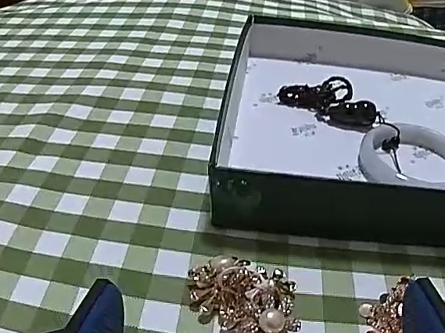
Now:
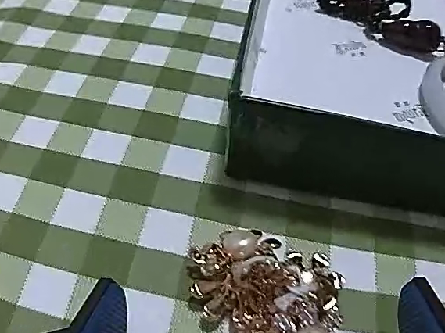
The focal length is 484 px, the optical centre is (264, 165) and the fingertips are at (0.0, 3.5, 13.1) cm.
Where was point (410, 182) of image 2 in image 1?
[349, 220]
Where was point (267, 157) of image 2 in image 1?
[240, 211]
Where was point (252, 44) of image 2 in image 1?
[225, 133]
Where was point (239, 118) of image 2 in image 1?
[216, 185]
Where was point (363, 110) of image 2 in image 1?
[312, 171]
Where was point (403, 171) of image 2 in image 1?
[343, 213]
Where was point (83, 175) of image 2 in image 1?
[110, 231]
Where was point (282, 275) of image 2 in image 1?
[250, 278]
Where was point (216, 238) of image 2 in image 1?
[205, 263]
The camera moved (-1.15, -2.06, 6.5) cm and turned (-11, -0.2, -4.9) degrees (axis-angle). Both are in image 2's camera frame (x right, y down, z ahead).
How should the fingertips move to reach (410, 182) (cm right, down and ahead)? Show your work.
Match in image 1: (349, 220)
Lens distortion: too large to triangulate
Depth by eye ≈ 15.1 cm
Right of the camera ≈ 4.7 cm
Down from the camera ≈ 0.6 cm
From the fingertips = (right, down, depth) − fingertips = (4.7, 0.6, 15.1) − (0.0, 3.5, 13.1) = (4.7, -2.9, 2.0) cm
If I closed now, would that point be between the fingertips? no
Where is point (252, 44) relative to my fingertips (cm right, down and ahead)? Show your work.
Match in image 1: (225, 133)
Lens distortion: small
With the camera's turn undone = (225, 133) rotated by (11, 0.2, 4.9) degrees = (232, 34)
Shift in x = 232 − 252 = -20 px
Pixels from centre = 232 − 264 = -32 px
Depth = (focal length × move right − pixels from centre × move ahead) / shift = (484 × (-1.15) − (-32) × 6.5) / (-20) = (-556.6 − (-208)) / (-20) = -348.6 / (-20) = 17.4 cm
Right of the camera = (x − centre x) × depth / focal length = (252 − 264) × 17.4 / 484 = -0.4 cm
Down from the camera = (y − centre y) × depth / focal length = (44 − 165) × 17.4 / 484 = -4.3 cm
From the fingertips = (right, down, depth) − fingertips = (-0.4, -4.3, 17.4) − (0.0, 3.5, 13.1) = (-0.4, -7.8, 4.3) cm
If I closed now, would that point be between the fingertips? no
